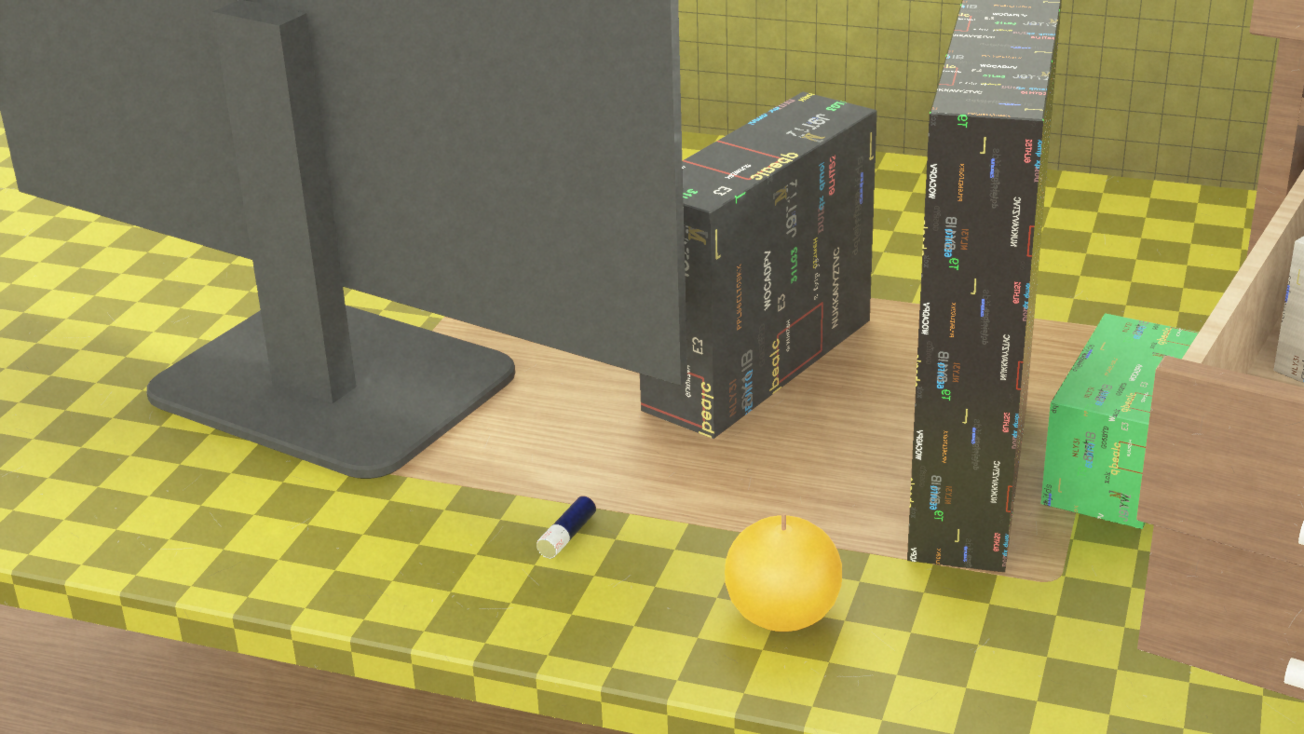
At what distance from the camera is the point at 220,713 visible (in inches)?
78.71

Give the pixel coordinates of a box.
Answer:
(980, 278)

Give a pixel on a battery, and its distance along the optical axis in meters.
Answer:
(565, 527), 1.106 meters

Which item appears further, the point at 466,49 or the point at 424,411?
the point at 424,411

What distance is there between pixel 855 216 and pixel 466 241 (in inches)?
11.48

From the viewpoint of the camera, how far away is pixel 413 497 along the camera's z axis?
1.161m

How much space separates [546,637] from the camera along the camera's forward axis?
3.401 ft

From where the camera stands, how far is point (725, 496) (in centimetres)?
115.2

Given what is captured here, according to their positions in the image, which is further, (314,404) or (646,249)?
(314,404)

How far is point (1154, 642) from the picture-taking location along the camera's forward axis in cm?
83.5

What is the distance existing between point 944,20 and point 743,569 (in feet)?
2.440

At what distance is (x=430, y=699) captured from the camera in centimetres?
200.8

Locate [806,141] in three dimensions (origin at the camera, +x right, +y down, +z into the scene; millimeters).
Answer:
(103, -150, 1212)

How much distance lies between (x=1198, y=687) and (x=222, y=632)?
0.555m

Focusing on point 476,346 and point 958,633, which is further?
point 476,346

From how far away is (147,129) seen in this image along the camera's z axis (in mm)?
1258

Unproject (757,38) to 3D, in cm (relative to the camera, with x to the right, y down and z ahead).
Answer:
(9.6, -29.8, 165.6)

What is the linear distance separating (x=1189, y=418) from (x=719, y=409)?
0.498m

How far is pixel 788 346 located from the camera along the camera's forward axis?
1.252m
